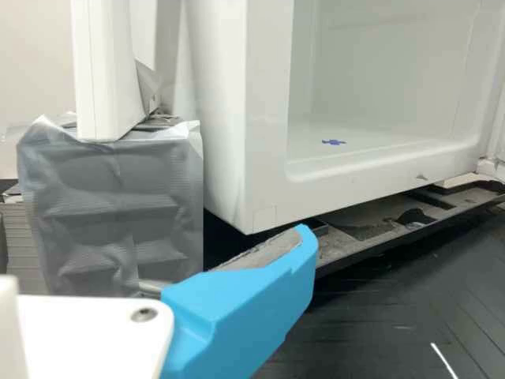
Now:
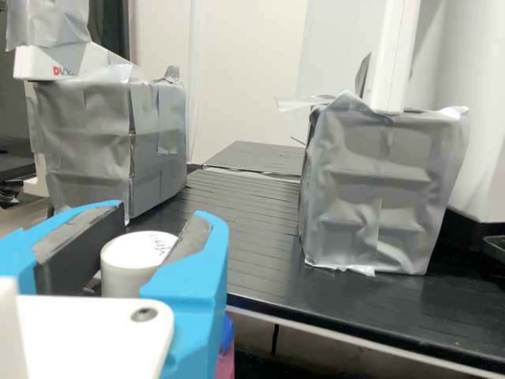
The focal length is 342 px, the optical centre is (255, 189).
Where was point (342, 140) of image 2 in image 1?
[57, 177]
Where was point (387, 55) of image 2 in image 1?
[80, 72]
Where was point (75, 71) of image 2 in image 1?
out of view
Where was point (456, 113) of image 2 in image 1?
[185, 130]
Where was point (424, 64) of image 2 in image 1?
[182, 67]
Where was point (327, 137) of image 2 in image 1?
[35, 177]
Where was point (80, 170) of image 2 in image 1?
out of view
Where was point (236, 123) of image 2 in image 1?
hidden
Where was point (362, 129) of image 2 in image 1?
[78, 161]
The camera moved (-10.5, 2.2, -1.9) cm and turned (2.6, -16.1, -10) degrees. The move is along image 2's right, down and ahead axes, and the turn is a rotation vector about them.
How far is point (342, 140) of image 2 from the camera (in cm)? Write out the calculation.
In image 1: (57, 177)
Lens distortion: small
Corrected for the turn = (57, 177) rotated by (-2.6, 16.1, 10) degrees = (173, 170)
Disparity in x = 173 - 342 = -169 px
Pixels from centre = 173 - 255 = -82 px
Depth = (focal length × move right - pixels from centre × move ahead) / disparity = (342 × (-10.5) - (-82) × (-1.9)) / (-169) = (-3591 - 155.8) / (-169) = -3746.8 / (-169) = 22.2 cm
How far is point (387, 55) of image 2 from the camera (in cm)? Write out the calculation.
In image 1: (80, 72)
Lens distortion: small
Corrected for the turn = (80, 72) rotated by (-2.6, 16.1, 10) degrees = (208, 80)
Disparity in x = 208 - 387 = -179 px
Pixels from centre = 208 - 255 = -47 px
Depth = (focal length × move right - pixels from centre × move ahead) / disparity = (342 × (-10.5) - (-47) × (-1.9)) / (-179) = (-3591 - 89.3) / (-179) = -3680.3 / (-179) = 20.6 cm
